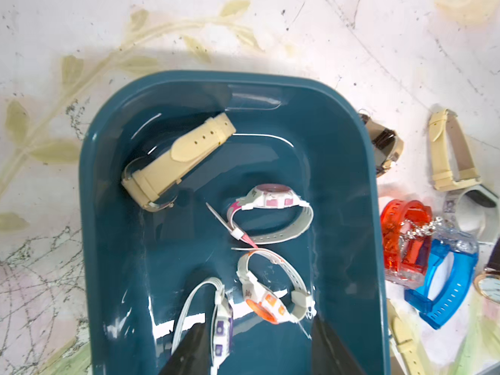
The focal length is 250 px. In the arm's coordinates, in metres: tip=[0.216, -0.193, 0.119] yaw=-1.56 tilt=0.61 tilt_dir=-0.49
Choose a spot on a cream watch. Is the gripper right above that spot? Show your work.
Cream watch: at (444, 126)
Spot straight below the gripper: (217, 273)
Error right in the image ≈ 0.221 m
Error up in the image ≈ 0.120 m
Image right, in the arm's axes = (cos(yaw), sin(yaw)) = (cos(-1.56), sin(-1.56)) = (0.011, -1.000)
Image up, in the arm's axes = (-sin(yaw), cos(yaw)) = (1.000, 0.011)
Move = error right × image right + error up × image up = 0.221 × (0.011, -1.000) + 0.120 × (1.000, 0.011) = (0.122, -0.220) m
Target = tip + move = (0.216, -0.193) + (0.122, -0.220) = (0.338, -0.413) m
Distance to move = √(0.122² + (-0.220)²) = 0.252 m
Lined up (within 0.02 m)? 0.252 ≥ 0.02, so no
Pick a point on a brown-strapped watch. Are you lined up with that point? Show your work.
Brown-strapped watch: at (497, 283)
Spot straight below the gripper: (217, 273)
Error right in the image ≈ 0.286 m
Error up in the image ≈ -0.029 m
Image right, in the arm's axes = (cos(yaw), sin(yaw)) = (cos(-1.56), sin(-1.56)) = (0.011, -1.000)
Image up, in the arm's axes = (-sin(yaw), cos(yaw)) = (1.000, 0.011)
Move = error right × image right + error up × image up = 0.286 × (0.011, -1.000) + (-0.029) × (1.000, 0.011) = (-0.026, -0.286) m
Target = tip + move = (0.216, -0.193) + (-0.026, -0.286) = (0.190, -0.479) m
Distance to move = √((-0.026)² + (-0.286)²) = 0.287 m
Lined up (within 0.02 m)? 0.287 ≥ 0.02, so no
